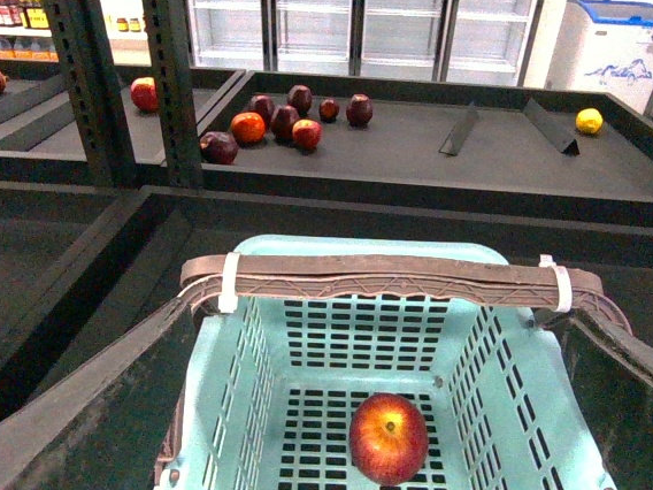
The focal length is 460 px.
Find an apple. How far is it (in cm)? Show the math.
Pixel: (388, 437)
Edge pixels: (351, 439), (428, 439)
Span in the image = 428 − 351 = 77 px
Actual span ≈ 7.7 cm
Depth = focal length × actual span ÷ span in the image = 460 × 7.7 ÷ 77 = 46.0 cm
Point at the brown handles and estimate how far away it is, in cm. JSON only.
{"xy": [393, 280], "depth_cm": 27.7}
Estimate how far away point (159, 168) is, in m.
0.927
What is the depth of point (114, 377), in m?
0.071
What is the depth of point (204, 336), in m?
0.365
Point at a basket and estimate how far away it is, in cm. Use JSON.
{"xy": [359, 334], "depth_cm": 54.4}
